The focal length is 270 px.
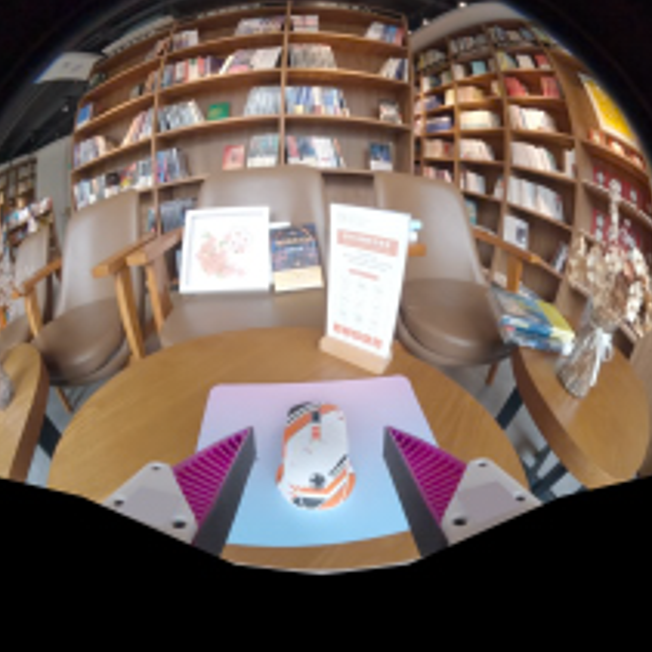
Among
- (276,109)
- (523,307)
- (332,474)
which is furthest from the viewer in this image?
(276,109)

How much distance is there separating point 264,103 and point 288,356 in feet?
5.493

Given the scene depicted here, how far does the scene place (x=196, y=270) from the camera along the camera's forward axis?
0.764 m

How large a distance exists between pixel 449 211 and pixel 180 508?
3.845 feet

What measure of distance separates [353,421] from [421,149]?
3899 mm

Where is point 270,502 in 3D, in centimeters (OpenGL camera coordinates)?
(-5.0, -16.0, -20.4)

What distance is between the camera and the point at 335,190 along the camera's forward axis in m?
1.855

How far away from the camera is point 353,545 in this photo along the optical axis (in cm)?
17.2

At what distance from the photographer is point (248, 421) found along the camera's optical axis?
28.4 centimetres

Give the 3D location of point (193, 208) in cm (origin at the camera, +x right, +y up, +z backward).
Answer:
(-87.0, 77.8, -150.6)

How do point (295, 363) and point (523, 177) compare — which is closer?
point (295, 363)

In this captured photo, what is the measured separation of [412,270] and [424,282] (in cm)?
6.8

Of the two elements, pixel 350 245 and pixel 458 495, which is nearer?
pixel 458 495

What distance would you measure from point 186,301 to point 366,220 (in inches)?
25.23

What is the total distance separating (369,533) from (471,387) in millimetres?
1070

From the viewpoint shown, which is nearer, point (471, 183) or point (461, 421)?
point (461, 421)

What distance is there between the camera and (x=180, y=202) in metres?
1.464

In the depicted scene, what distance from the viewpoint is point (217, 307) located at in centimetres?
70.9

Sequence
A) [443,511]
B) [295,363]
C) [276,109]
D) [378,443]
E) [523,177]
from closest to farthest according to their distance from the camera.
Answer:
[443,511]
[378,443]
[295,363]
[276,109]
[523,177]

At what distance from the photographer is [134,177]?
1328 millimetres

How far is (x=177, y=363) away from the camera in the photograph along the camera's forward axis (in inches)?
14.28

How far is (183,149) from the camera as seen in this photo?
1.440 m

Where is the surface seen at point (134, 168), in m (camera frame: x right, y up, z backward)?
(-1.347, 1.125, -1.275)
